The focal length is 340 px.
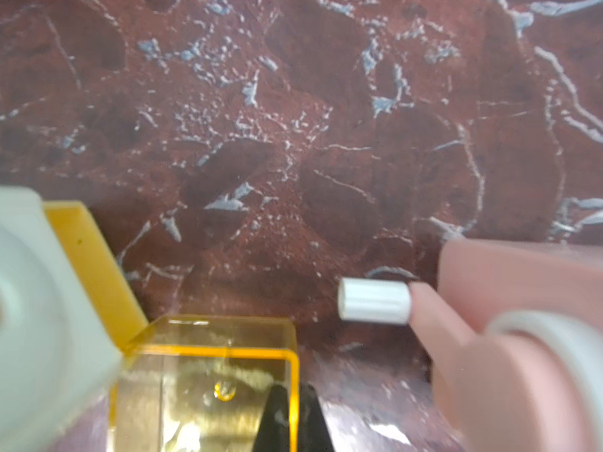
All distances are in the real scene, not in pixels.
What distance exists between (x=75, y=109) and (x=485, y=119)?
141 millimetres

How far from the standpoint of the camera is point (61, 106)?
0.367 feet

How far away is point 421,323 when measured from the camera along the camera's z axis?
0.324 ft

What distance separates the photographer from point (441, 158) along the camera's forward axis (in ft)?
0.398

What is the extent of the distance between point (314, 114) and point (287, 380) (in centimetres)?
7.8

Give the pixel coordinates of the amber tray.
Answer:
[210, 371]

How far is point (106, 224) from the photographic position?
115 millimetres

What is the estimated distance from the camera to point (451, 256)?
0.112m

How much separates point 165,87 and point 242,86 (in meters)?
0.026

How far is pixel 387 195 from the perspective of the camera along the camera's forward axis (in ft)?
0.396

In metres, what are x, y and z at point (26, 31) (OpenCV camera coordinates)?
(-0.093, -0.061, 0.110)

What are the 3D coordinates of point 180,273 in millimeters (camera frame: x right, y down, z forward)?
(-42, 15, 118)

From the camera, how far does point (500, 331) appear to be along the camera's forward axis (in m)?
0.069

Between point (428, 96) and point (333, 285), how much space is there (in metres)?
0.070

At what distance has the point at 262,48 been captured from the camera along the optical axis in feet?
0.378
